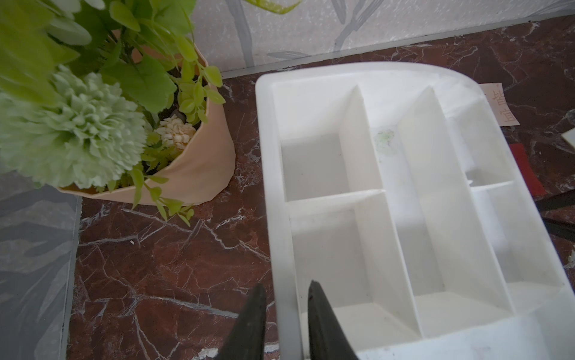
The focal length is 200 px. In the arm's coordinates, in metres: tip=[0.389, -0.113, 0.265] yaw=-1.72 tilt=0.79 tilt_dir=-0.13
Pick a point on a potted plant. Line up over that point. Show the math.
Potted plant: pixel (114, 126)
Going straight down, the gripper lands at: (286, 293)
Offset right in the image ≈ -0.094 m
Offset up in the image ≈ 0.078 m
Image right, in the arm's axes = (cos(yaw), sin(yaw)) = (cos(-1.72), sin(-1.72)) = (-0.149, -0.989)
Image up, in the arm's axes = (-sin(yaw), cos(yaw)) = (0.989, -0.149)
Move = offset right × image right + offset up × image up = -0.094 × (-0.149, -0.989) + 0.078 × (0.989, -0.149) = (0.091, 0.081) m
New position = tip + move = (0.389, -0.113) + (0.091, 0.081) = (0.480, -0.032) m
Distance to move = √(0.091² + 0.081²) = 0.122 m
Lined up before the move (within 0.02 m)? 0.122 ≥ 0.02, so no
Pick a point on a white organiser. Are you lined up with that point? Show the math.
White organiser: pixel (404, 218)
Going straight down, the gripper lands at: (286, 293)
Offset right in the image ≈ 0.087 m
Offset up in the image ≈ 0.039 m
Image right, in the arm's axes = (cos(yaw), sin(yaw)) = (cos(-1.72), sin(-1.72)) = (-0.149, -0.989)
Image up, in the arm's axes = (-sin(yaw), cos(yaw)) = (0.989, -0.149)
Move = offset right × image right + offset up × image up = 0.087 × (-0.149, -0.989) + 0.039 × (0.989, -0.149) = (0.026, -0.092) m
New position = tip + move = (0.389, -0.113) + (0.026, -0.092) = (0.415, -0.205) m
Distance to move = √(0.026² + (-0.092)²) = 0.096 m
Lined up (within 0.02 m)? 0.096 ≥ 0.02, so no
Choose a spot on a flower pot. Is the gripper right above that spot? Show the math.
Flower pot: pixel (200, 171)
Going straight down, the gripper lands at: (286, 293)
Offset right in the image ≈ -0.105 m
Offset up in the image ≈ 0.102 m
Image right, in the arm's axes = (cos(yaw), sin(yaw)) = (cos(-1.72), sin(-1.72)) = (-0.149, -0.989)
Image up, in the arm's axes = (-sin(yaw), cos(yaw)) = (0.989, -0.149)
Move = offset right × image right + offset up × image up = -0.105 × (-0.149, -0.989) + 0.102 × (0.989, -0.149) = (0.117, 0.089) m
New position = tip + move = (0.389, -0.113) + (0.117, 0.089) = (0.506, -0.024) m
Distance to move = √(0.117² + 0.089²) = 0.147 m
Lined up (within 0.02 m)? 0.147 ≥ 0.02, so no
